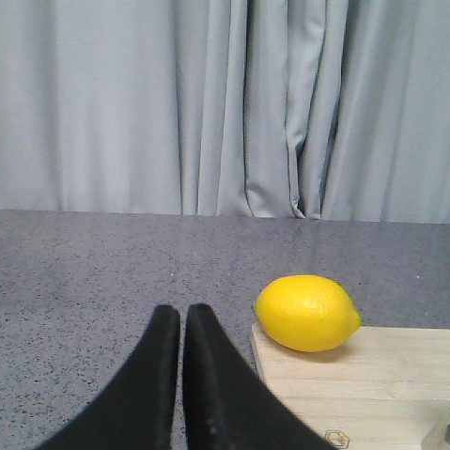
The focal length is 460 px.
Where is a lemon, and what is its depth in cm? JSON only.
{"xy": [305, 311], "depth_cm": 39.1}
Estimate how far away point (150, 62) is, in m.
0.68
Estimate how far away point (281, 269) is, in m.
0.61
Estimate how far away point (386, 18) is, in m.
0.66
